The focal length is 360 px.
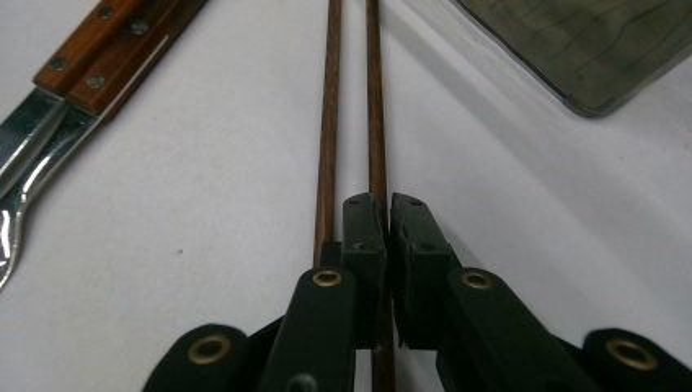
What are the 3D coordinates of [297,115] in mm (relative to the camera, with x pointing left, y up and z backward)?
(18, 30, -130)

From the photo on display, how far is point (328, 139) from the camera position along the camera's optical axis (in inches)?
4.91

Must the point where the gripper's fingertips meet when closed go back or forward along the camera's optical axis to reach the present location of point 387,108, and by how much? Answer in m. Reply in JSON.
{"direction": "forward", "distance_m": 0.018}

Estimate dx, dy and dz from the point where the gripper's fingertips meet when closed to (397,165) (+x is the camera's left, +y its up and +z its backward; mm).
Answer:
(-9, 17, -11)

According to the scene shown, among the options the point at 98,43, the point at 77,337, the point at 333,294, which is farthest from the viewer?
the point at 98,43

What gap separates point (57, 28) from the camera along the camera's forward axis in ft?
0.479

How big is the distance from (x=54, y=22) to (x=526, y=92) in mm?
192

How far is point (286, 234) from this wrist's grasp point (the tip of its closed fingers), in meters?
0.029

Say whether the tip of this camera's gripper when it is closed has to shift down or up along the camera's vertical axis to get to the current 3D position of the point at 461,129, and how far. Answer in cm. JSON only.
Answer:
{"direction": "up", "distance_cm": 3.0}

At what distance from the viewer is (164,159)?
4.94 inches

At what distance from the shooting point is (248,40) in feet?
0.466

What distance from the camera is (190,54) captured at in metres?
0.141

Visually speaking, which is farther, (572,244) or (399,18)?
(399,18)

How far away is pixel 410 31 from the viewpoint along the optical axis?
14.2cm

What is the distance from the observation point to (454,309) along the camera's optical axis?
63 millimetres

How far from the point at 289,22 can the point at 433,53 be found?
0.195 feet

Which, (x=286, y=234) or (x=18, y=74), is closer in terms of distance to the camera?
(x=286, y=234)

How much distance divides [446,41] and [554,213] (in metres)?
0.076

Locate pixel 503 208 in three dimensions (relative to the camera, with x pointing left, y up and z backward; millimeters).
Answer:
(-52, -4, -117)

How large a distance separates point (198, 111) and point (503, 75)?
0.379ft

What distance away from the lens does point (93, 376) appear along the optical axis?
10.3cm

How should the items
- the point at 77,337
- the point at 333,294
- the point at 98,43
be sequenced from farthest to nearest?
1. the point at 98,43
2. the point at 77,337
3. the point at 333,294

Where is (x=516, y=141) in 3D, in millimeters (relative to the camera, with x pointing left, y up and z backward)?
(-60, 19, -125)

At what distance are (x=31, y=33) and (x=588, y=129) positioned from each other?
22.1 cm

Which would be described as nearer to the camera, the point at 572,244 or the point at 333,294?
the point at 333,294

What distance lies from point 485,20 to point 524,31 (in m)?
0.018

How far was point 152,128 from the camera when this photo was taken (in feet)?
0.427
